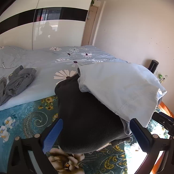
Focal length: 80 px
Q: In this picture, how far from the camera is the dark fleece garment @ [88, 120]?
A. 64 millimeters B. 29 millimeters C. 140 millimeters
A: C
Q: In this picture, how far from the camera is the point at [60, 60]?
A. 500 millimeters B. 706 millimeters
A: B
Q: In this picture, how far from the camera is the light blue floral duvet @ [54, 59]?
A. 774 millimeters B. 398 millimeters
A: A
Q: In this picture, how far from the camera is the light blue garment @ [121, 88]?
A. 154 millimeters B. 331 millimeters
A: A
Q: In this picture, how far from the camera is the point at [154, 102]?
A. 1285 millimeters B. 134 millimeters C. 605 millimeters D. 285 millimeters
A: B
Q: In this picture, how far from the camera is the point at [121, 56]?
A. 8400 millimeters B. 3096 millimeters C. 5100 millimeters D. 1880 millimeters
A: D
